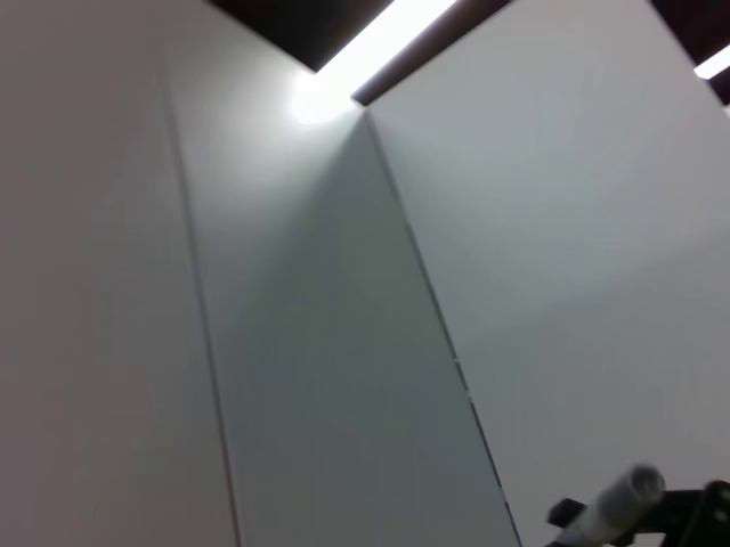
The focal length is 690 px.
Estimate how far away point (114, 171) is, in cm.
55.3
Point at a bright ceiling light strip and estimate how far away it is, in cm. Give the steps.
Pixel: (404, 19)
Edges: (371, 23), (397, 51)
Size in the image = sqrt((397 - 371)^2 + (51 - 23)^2) = 38 px
Physical size ≈ 19.2 cm
Distance from the camera = focal length * physical size / size in the image = 690 * 19.2 / 38 = 348.6 cm
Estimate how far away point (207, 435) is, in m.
0.497
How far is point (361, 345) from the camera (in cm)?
71.9
